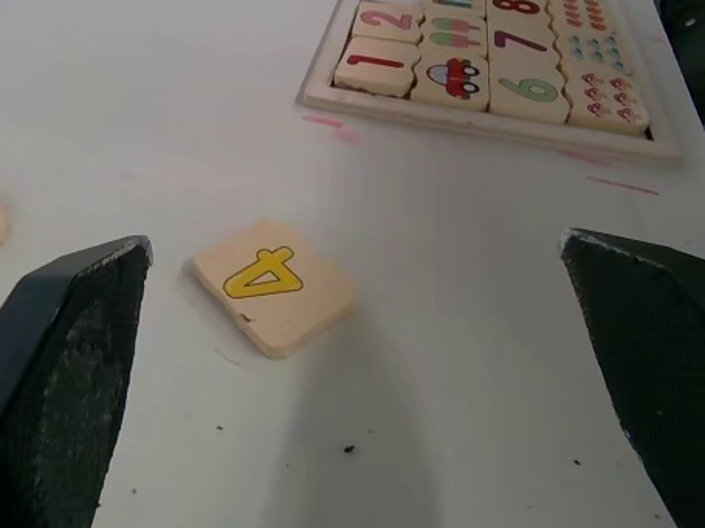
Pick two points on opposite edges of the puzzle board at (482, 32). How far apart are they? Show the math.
Real size ≈ 12.7 cm
Edges: (335, 10), (637, 56)
Size in the image = √((637 - 335)² + (56 - 10)²) = 305 px
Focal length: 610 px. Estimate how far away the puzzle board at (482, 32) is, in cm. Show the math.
Depth = focal length × real size / size in the image = 610 × 12.7 / 305 = 25.4 cm
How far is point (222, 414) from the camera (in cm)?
12.9
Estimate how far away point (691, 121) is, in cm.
21.9
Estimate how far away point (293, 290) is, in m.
0.153
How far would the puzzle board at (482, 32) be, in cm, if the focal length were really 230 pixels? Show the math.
Depth = focal length × real size / size in the image = 230 × 12.7 / 305 = 9.6 cm
